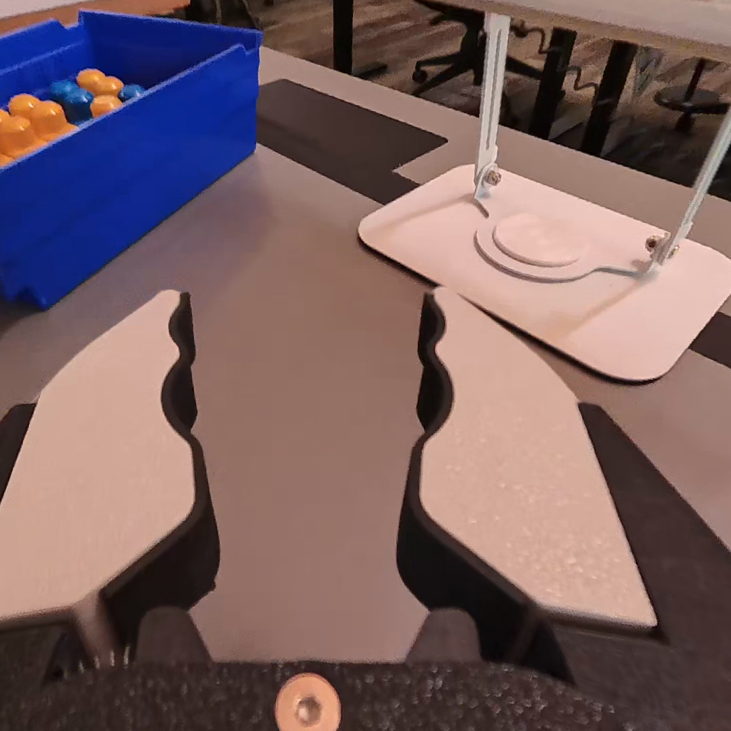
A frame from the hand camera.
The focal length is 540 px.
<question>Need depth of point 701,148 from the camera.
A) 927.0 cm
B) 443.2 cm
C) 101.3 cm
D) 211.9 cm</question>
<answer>D</answer>
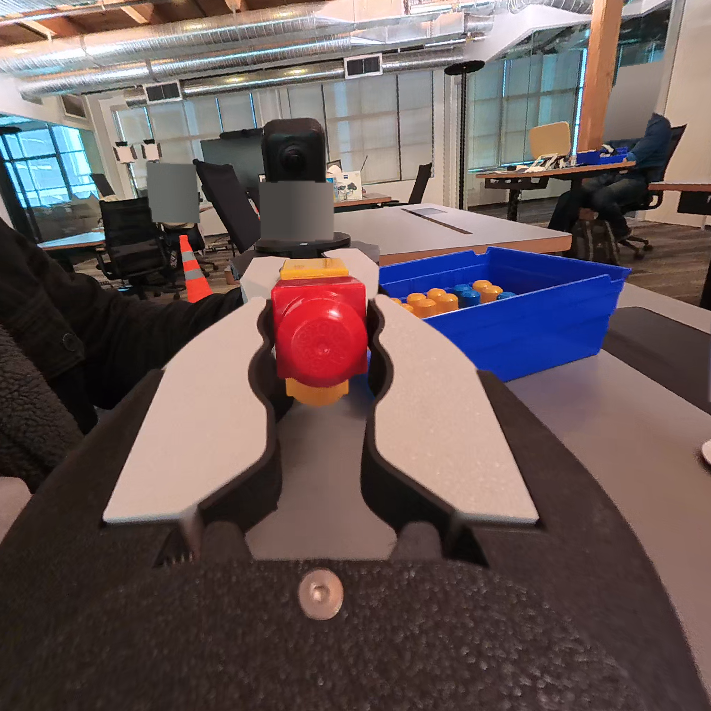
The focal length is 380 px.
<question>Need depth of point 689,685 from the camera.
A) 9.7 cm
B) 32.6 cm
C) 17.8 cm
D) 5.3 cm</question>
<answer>D</answer>
